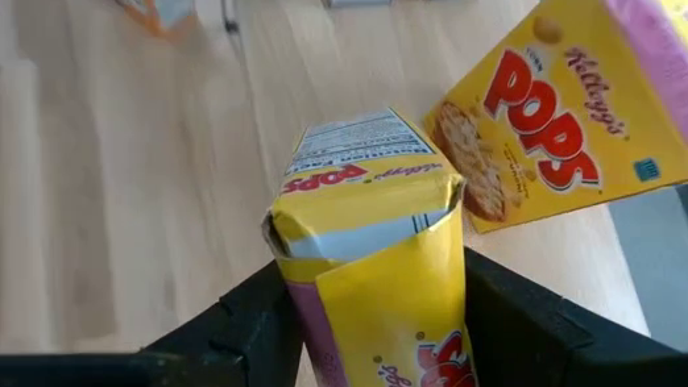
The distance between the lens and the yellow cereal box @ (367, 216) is 7.3 cm.
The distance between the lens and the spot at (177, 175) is 35.1 cm.
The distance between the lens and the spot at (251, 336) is 6.3 cm.
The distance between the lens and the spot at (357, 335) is 7.8 cm.
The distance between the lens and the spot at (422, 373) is 8.1 cm.
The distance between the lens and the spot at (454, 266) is 7.9 cm.
